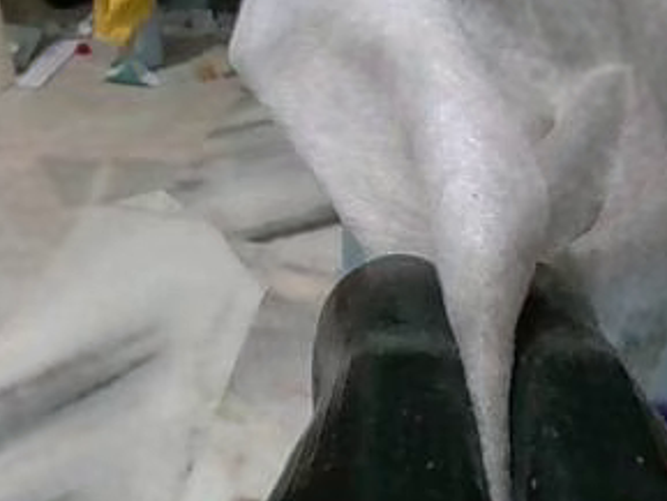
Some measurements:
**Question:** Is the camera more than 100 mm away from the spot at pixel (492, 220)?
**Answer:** no

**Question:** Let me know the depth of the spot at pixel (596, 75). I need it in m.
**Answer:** 0.093 m

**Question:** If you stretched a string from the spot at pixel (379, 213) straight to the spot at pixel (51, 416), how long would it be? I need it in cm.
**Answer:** 110.3 cm

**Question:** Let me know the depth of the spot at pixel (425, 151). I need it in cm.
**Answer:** 9.2 cm

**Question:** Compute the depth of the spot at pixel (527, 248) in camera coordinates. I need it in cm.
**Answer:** 8.0 cm

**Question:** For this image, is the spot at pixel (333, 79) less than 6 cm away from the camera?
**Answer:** no

